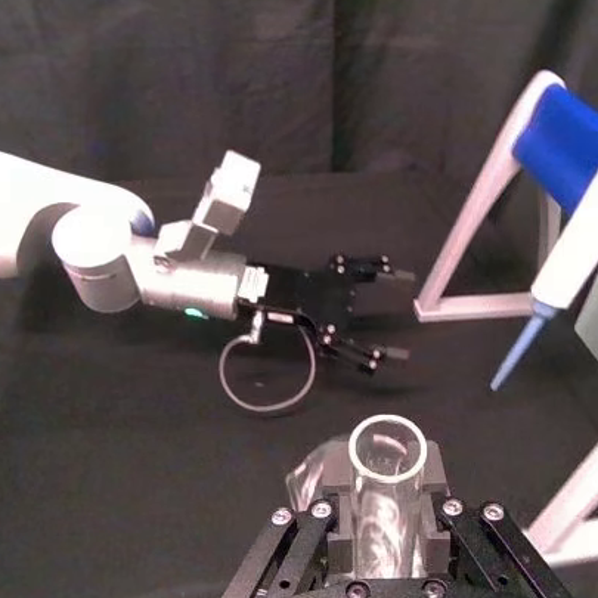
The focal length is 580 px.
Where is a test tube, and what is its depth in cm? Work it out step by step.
Location: (386, 443)
Endpoints: (352, 496), (420, 496)
Size in pixels = 420 - 352 = 68 px
True size ≈ 1.7 cm
Distance from the camera = focal length * true size / size in pixels = 580 * 1.7 / 68 = 14.5 cm
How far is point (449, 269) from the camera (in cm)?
61.4
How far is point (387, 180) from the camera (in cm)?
90.8
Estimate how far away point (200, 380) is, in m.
0.562
